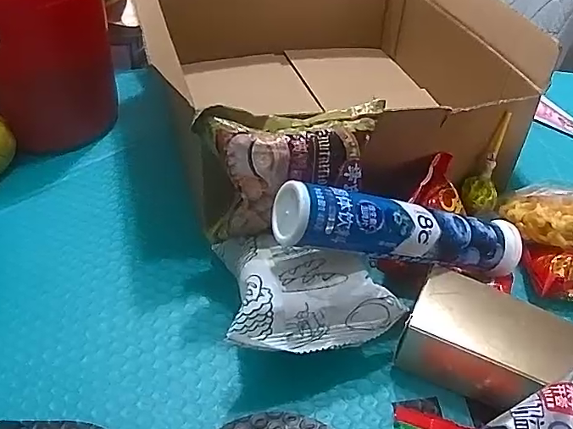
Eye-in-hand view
For a 4 centimeters opening, is the blue tube narrow enough? (yes/no)
yes

How far does the red snack packet at pixel (558, 273) lie from the point of view of this shot in cm? A rough figure will do.
27 centimeters

I want to know how far the blue tube is from the camera. Report lengths in cm. A rough figure will do.
21 centimeters

